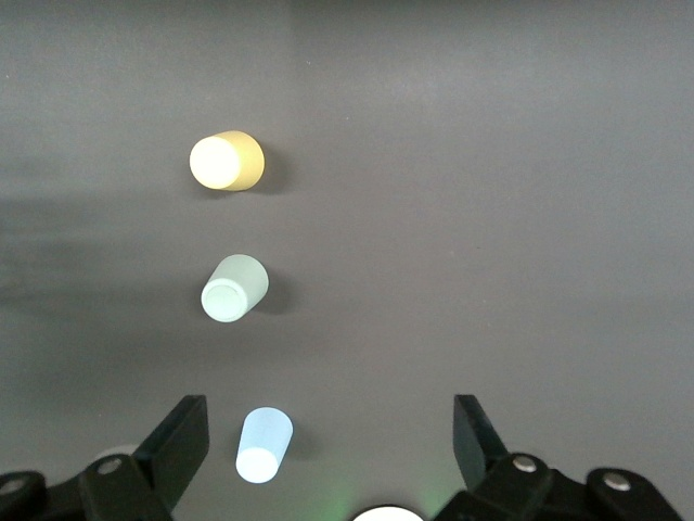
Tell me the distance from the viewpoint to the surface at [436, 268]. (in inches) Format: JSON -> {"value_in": 23.0}
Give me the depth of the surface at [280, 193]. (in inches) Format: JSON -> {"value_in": 21.9}
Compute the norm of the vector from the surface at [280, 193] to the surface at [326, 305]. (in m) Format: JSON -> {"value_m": 0.168}
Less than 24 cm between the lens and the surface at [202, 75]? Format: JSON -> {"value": false}
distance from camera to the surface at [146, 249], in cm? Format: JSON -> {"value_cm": 57.3}
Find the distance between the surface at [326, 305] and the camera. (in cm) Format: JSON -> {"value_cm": 59.7}
